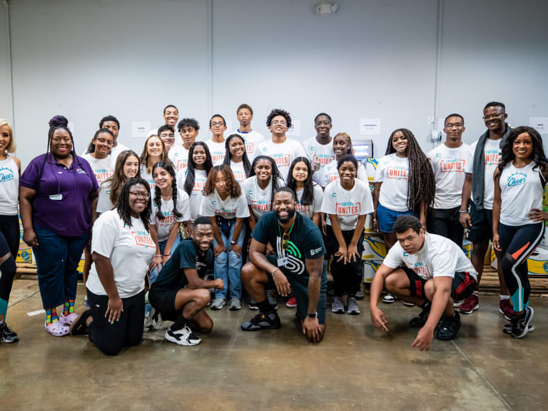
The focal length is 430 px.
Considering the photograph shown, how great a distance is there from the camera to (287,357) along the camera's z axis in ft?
9.56

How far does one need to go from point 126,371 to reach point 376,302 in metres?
1.71

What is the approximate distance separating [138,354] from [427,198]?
2743 mm

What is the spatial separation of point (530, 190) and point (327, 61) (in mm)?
3373

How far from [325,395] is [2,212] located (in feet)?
8.29

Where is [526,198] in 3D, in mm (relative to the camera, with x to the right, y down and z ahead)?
(1869, -50, 3308)

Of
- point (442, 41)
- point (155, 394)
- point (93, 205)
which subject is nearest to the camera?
point (155, 394)

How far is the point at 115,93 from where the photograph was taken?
20.0 feet

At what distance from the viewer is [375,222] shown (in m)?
4.32

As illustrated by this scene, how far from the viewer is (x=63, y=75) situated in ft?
20.0

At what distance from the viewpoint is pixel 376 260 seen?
445cm

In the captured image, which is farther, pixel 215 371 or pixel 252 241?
pixel 252 241

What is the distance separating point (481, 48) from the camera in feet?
19.0

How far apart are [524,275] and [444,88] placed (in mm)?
3275

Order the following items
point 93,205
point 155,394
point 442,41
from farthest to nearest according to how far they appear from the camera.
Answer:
point 442,41 > point 93,205 > point 155,394

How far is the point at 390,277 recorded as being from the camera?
10.9ft

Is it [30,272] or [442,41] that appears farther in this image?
[442,41]

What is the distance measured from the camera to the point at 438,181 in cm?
412

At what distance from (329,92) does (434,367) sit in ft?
13.3

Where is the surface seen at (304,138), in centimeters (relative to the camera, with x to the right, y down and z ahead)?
(41, -93, 599)

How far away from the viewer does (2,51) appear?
613 centimetres

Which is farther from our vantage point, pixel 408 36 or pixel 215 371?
pixel 408 36

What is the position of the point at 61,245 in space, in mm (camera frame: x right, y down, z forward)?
(-1590, 301, 3121)
